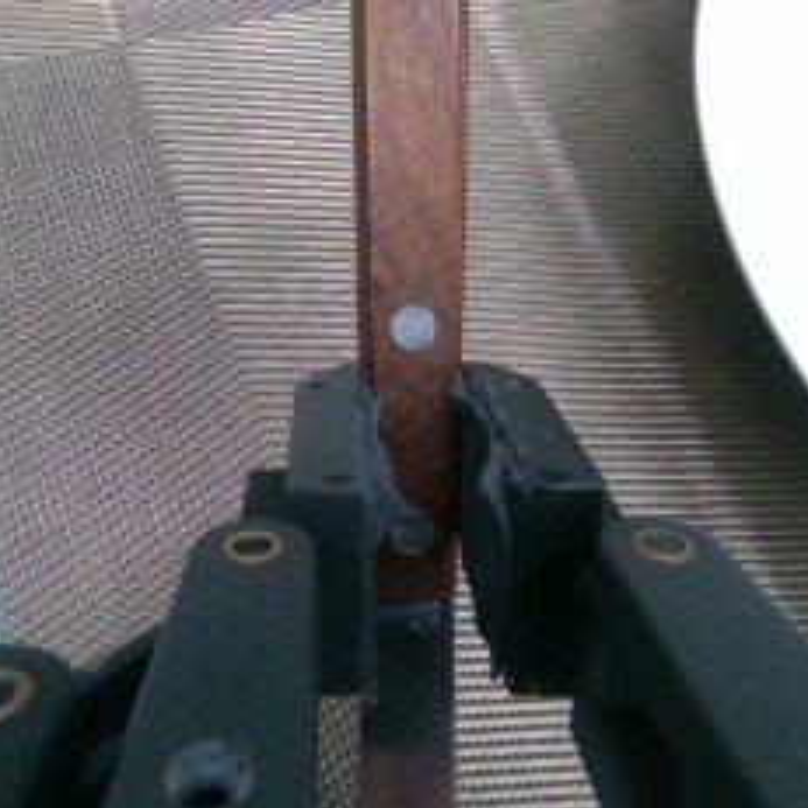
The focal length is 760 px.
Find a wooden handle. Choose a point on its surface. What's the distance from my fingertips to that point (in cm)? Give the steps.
Where the fingertips would meet: at (403, 433), depth ≈ 11.2 cm
Wooden handle: at (410, 40), depth ≈ 9.0 cm
Forward = object depth − fingertip depth = 9.0 − 11.2 = -2.2 cm
Right of the fingertips ≈ -0.1 cm
Down from the fingertips ≈ -4.7 cm
Distance = √(forward² + right² + down²) = √((-2.2)² + (-0.1)² + (-4.7)²) = 5.2 cm
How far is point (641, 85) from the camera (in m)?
0.19
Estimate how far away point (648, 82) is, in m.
0.19
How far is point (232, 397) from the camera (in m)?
0.15
